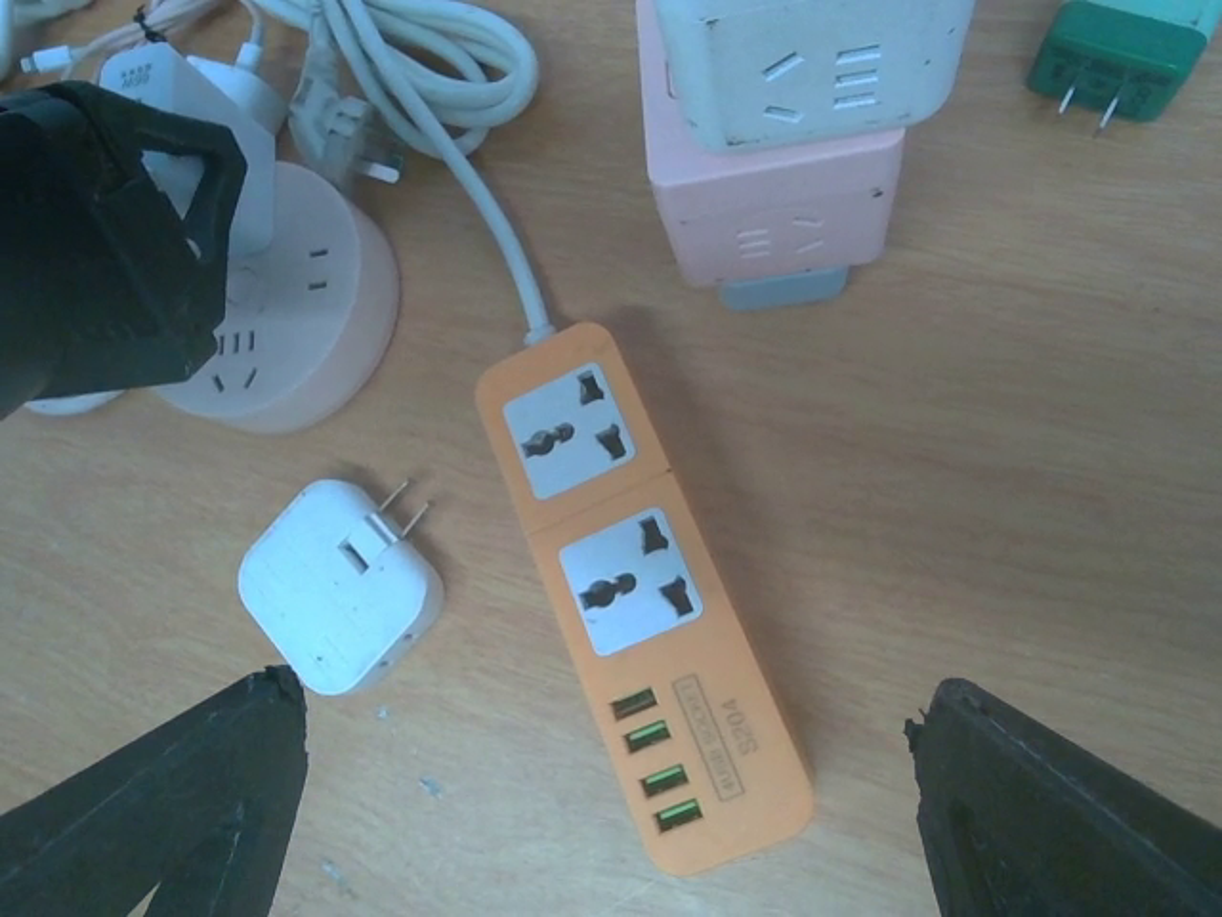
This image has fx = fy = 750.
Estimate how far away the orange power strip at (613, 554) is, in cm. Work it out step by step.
Physical size ~ 15.6 cm
Endpoints: (524, 352), (747, 853)
Apparent size = sqrt((747 - 524)**2 + (853 - 352)**2) = 548 px
Distance from the camera = focal length * physical size / apparent size = 750 * 15.6 / 548 = 21.4 cm
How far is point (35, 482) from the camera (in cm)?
31.6
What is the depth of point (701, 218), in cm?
19.0
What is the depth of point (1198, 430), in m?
0.215
